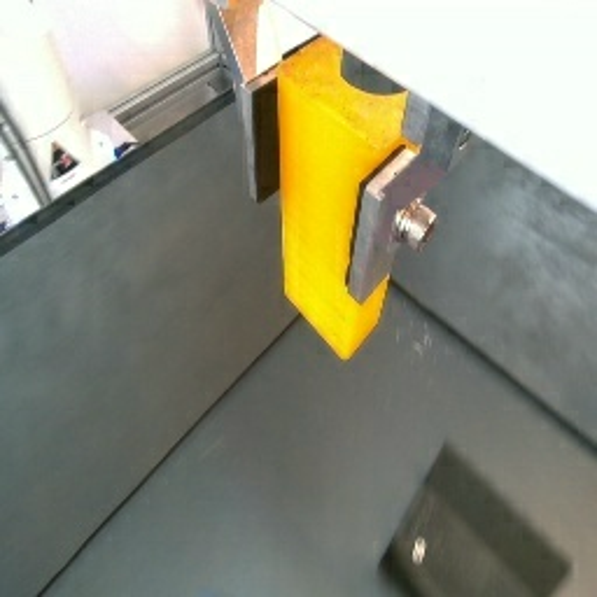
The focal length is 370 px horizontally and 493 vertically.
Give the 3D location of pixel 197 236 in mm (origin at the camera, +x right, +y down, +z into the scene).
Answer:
(-105, -53, 405)

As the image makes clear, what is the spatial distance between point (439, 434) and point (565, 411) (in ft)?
0.448

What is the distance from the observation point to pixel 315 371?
1.443 feet

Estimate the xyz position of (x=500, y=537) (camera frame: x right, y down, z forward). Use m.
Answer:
(0.190, 0.162, 0.330)

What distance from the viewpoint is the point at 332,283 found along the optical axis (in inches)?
6.69

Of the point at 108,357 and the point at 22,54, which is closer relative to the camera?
the point at 108,357

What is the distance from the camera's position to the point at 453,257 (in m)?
0.453

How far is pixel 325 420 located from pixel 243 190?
222 millimetres

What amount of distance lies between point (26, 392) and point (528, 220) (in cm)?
53.4

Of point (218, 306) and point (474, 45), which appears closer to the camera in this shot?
point (474, 45)

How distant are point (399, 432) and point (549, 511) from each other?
0.150 m

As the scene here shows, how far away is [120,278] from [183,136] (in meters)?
0.134

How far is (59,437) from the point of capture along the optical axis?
33.8cm

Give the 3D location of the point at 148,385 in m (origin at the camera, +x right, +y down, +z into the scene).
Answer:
(-0.149, 0.066, 0.378)

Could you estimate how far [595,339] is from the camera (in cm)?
38.1

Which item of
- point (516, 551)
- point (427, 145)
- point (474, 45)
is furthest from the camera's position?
point (516, 551)

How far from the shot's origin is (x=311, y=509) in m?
0.365

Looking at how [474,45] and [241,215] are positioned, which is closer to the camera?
[474,45]

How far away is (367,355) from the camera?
449 millimetres

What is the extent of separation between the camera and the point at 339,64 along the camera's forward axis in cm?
13.1

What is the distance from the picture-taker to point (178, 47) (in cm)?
86.0

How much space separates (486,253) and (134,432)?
425 millimetres

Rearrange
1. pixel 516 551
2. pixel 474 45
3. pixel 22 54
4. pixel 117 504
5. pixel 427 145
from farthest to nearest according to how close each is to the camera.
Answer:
1. pixel 22 54
2. pixel 117 504
3. pixel 516 551
4. pixel 427 145
5. pixel 474 45
